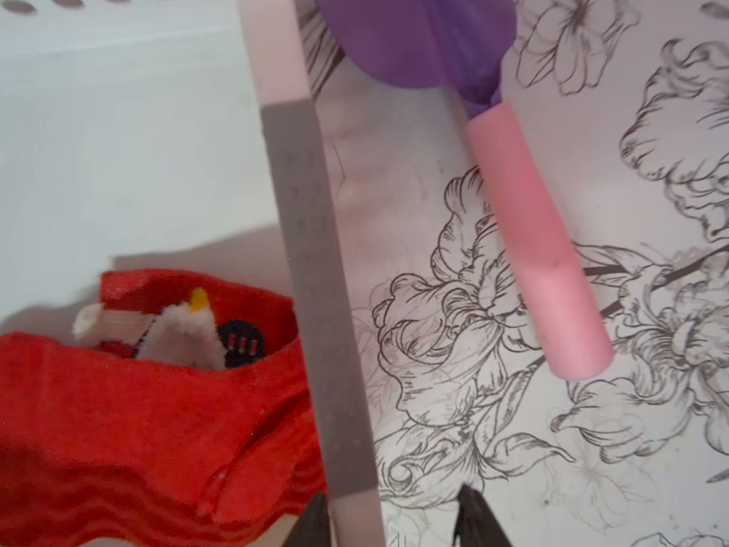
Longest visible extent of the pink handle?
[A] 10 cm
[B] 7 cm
[A]
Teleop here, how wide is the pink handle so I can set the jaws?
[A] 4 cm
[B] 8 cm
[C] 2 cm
[C]
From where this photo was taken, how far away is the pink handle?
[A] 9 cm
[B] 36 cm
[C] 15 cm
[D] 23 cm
[C]
